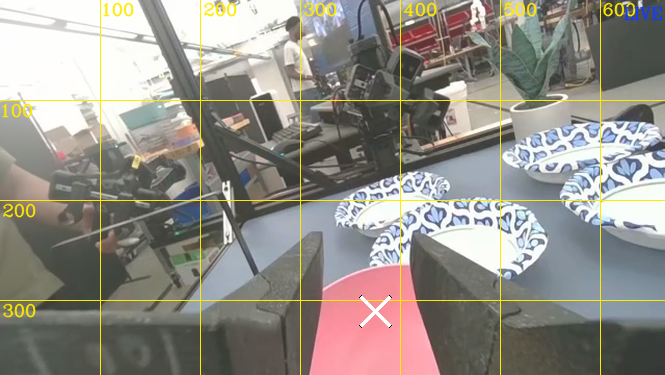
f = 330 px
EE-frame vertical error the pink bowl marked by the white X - Down: 15.7 cm
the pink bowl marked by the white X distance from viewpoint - 30.5 cm
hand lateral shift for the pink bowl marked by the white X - Right: 2.5 cm
